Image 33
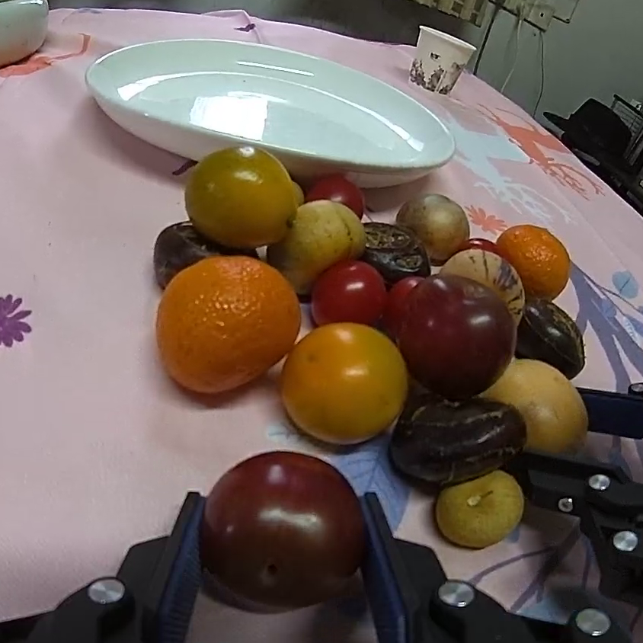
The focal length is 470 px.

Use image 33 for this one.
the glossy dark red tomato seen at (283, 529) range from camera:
9.6 centimetres.
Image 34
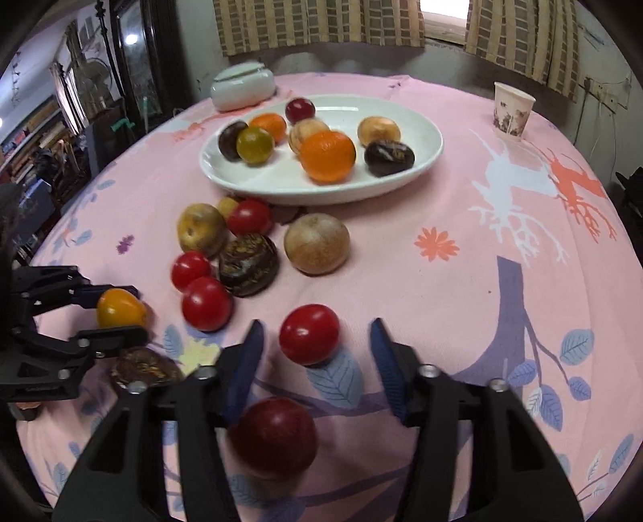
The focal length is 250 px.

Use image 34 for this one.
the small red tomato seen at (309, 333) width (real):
3.0 centimetres.
